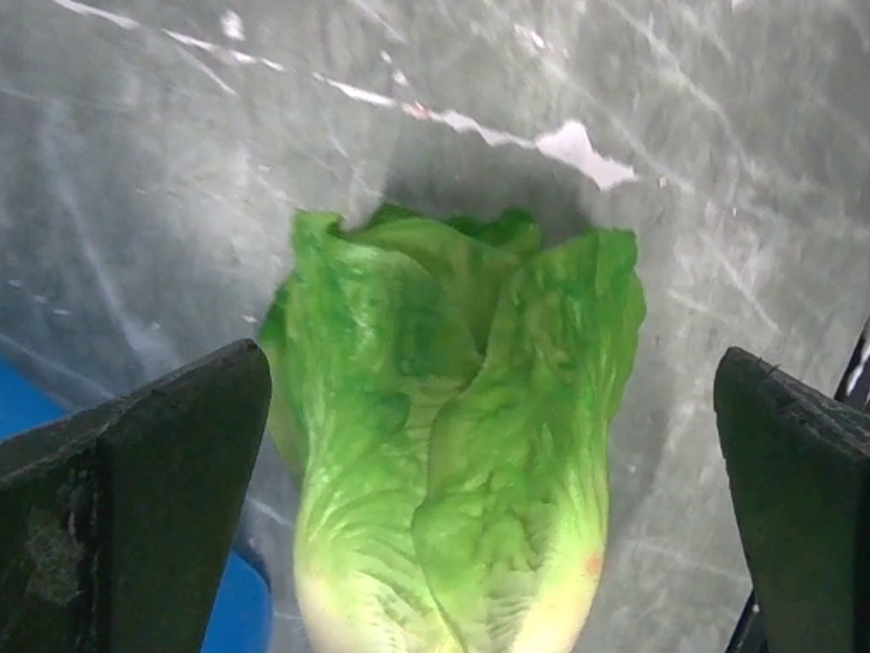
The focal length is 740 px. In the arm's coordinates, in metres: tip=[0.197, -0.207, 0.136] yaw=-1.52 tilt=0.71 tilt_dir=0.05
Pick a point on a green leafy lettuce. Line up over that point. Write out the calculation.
Green leafy lettuce: at (447, 337)
Where the gripper would land: (493, 323)
Gap right in the picture ≈ -0.011 m
Gap up in the picture ≈ -0.003 m
Picture right, in the arm's axes = (cos(yaw), sin(yaw)) = (cos(-1.52), sin(-1.52)) = (0.051, -0.999)
Picture up, in the arm's axes = (-sin(yaw), cos(yaw)) = (0.999, 0.051)
Move = gap right × picture right + gap up × picture up = -0.011 × (0.051, -0.999) + (-0.003) × (0.999, 0.051) = (-0.004, 0.011) m
Goal = tip + move = (0.197, -0.207) + (-0.004, 0.011) = (0.193, -0.196) m
Length of the move = √((-0.004)² + 0.011²) = 0.012 m
Lined up before moving (within 0.02 m)? 0.012 < 0.02, so yes
